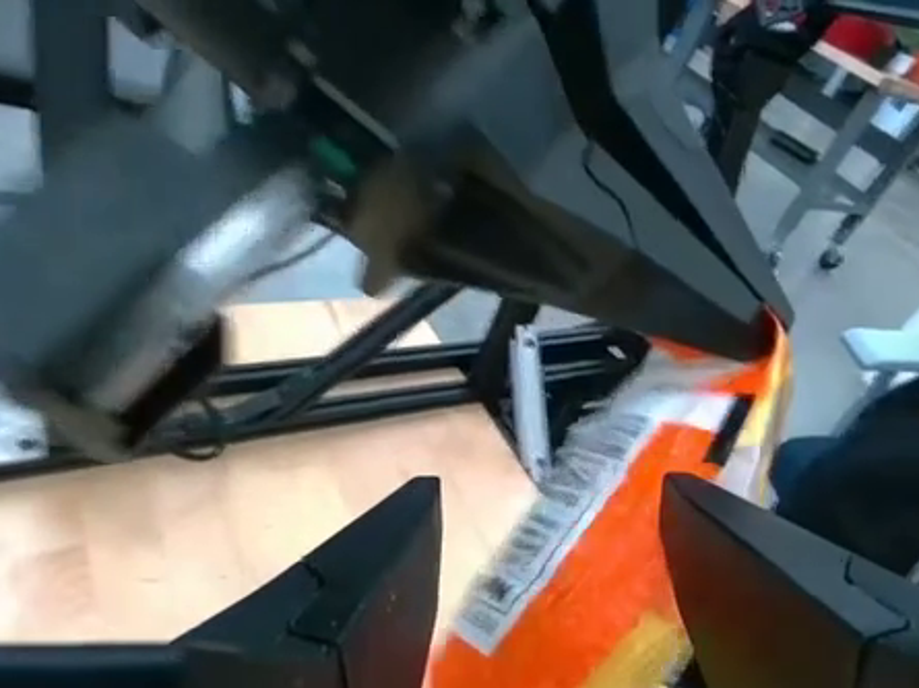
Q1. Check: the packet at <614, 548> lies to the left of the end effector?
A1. No

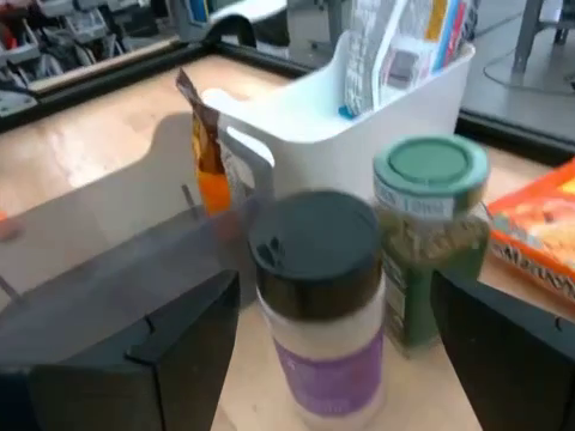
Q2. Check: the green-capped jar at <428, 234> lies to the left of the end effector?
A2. No

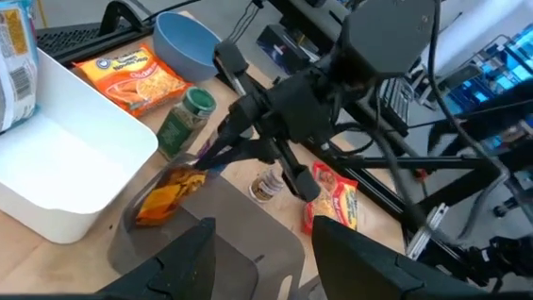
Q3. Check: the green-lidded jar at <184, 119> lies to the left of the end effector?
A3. Yes

